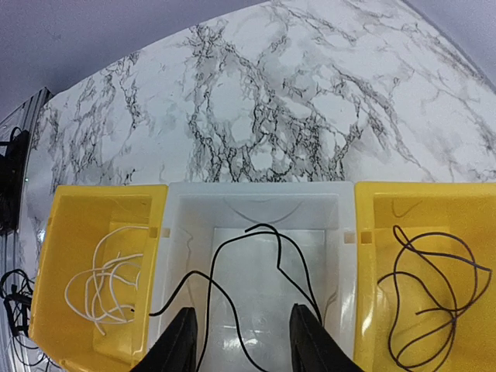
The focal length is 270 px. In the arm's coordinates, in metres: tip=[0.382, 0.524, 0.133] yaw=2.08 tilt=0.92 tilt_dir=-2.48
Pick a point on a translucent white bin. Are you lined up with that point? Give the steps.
Translucent white bin: pixel (256, 188)
Spot straight below the gripper: (272, 310)
Error right in the image: about 0.000 m
Error up in the image: about 0.074 m
Image right, in the arm's axes = (cos(yaw), sin(yaw)) = (cos(2.08), sin(2.08)) = (-0.487, 0.873)
Image up, in the arm's axes = (-sin(yaw), cos(yaw)) = (-0.873, -0.487)
Move = error right * image right + error up * image up = 0.000 * (-0.487, 0.873) + 0.074 * (-0.873, -0.487) = (-0.065, -0.036) m
New position = tip + move = (0.382, 0.524) + (-0.065, -0.036) = (0.317, 0.488) m
Length of the move = sqrt((-0.065)^2 + (-0.036)^2) = 0.074 m
Lined up (within 0.02 m)? 0.074 >= 0.02, so no
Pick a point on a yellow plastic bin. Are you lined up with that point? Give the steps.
Yellow plastic bin: pixel (78, 201)
Spot straight below the gripper: (272, 310)
Error right in the image: about -0.155 m
Error up in the image: about 0.082 m
Image right, in the arm's axes = (cos(yaw), sin(yaw)) = (cos(2.08), sin(2.08)) = (-0.487, 0.873)
Image up, in the arm's axes = (-sin(yaw), cos(yaw)) = (-0.873, -0.487)
Move = error right * image right + error up * image up = -0.155 * (-0.487, 0.873) + 0.082 * (-0.873, -0.487) = (0.004, -0.175) m
New position = tip + move = (0.382, 0.524) + (0.004, -0.175) = (0.386, 0.349) m
Length of the move = sqrt(0.004^2 + (-0.175)^2) = 0.175 m
Lined up (within 0.02 m)? 0.175 >= 0.02, so no
